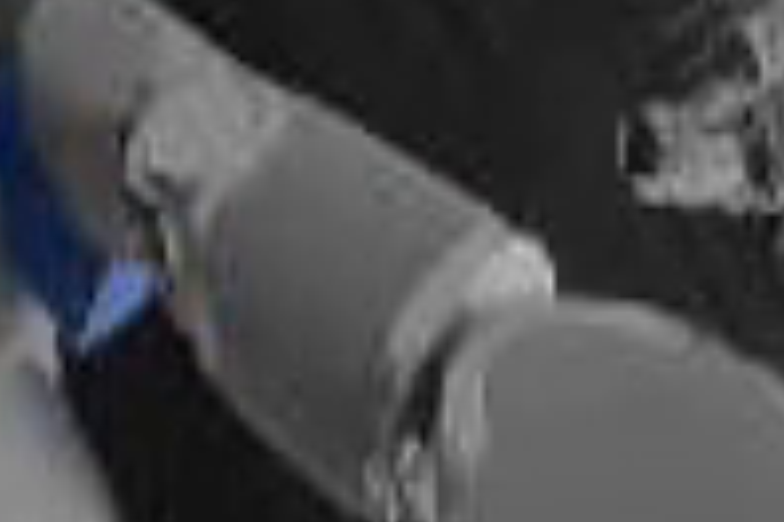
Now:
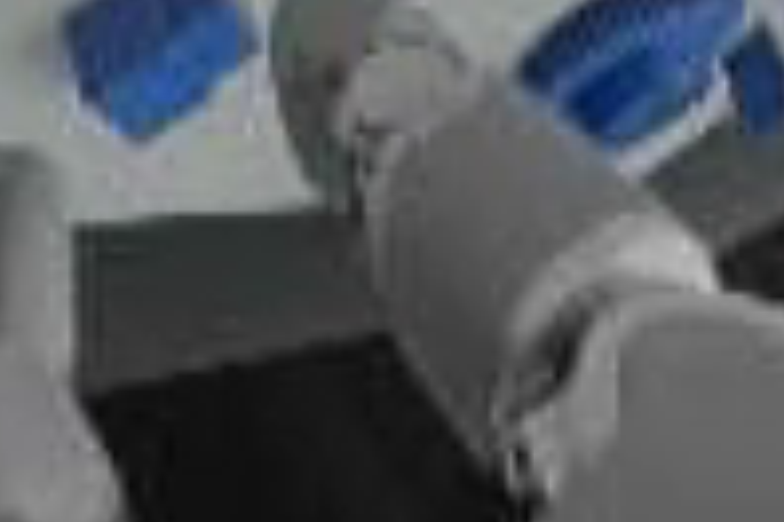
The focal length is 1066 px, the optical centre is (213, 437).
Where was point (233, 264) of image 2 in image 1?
out of view
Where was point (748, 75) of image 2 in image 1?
out of view
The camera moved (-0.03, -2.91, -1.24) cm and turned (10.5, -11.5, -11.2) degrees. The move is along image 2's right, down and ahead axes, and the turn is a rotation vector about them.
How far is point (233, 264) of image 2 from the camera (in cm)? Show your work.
Match in image 1: out of view, so can't triangulate
Depth ≈ 31.4 cm
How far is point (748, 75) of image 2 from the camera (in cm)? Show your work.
Match in image 1: out of view, so can't triangulate
Depth ≈ 29.0 cm
